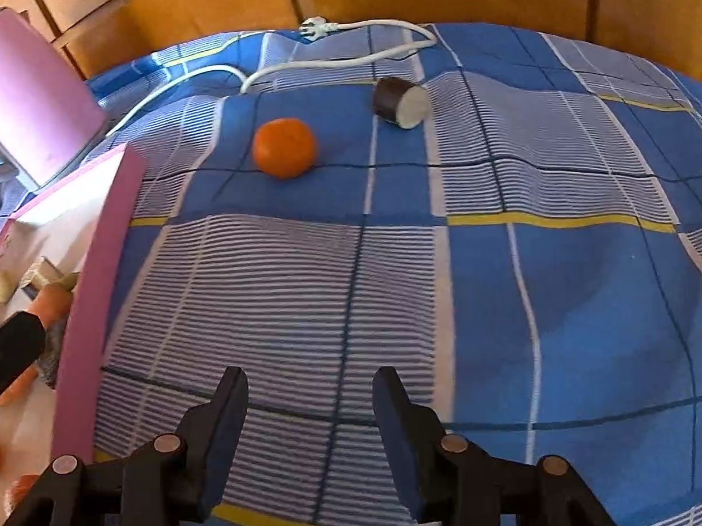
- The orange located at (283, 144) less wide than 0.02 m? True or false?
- False
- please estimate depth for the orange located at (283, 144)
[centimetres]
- The depth is 21 cm.
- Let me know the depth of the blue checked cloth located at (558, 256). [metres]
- The camera is 0.15 m from the blue checked cloth located at (558, 256).
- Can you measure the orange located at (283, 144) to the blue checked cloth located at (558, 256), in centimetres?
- Straight line: 17 cm.
